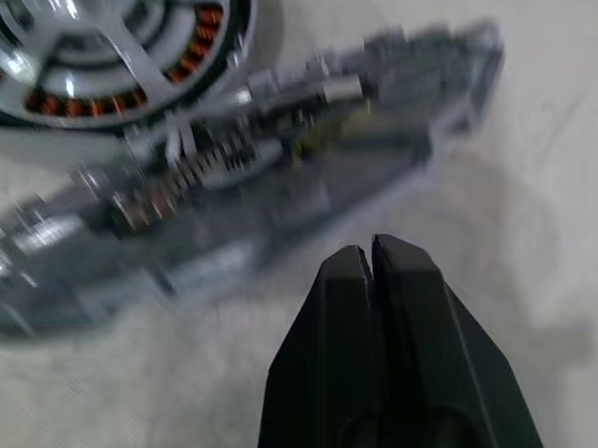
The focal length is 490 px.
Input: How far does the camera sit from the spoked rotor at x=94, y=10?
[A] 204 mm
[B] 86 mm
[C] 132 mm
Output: C
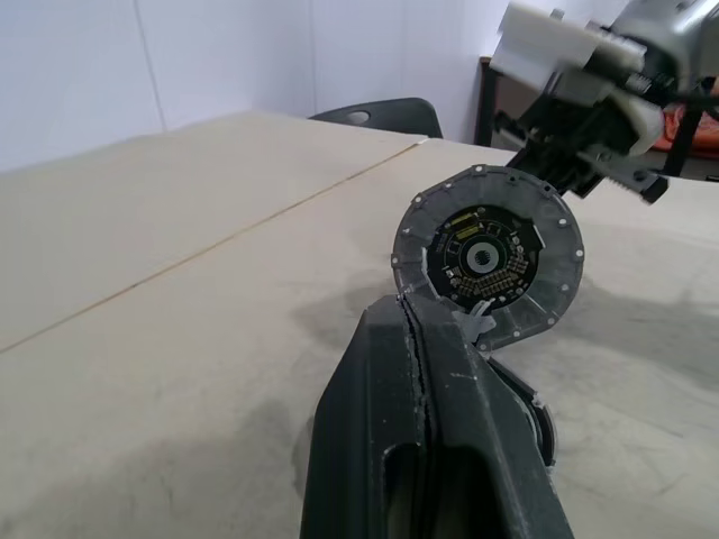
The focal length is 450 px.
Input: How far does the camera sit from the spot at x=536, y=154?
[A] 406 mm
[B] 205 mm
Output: B
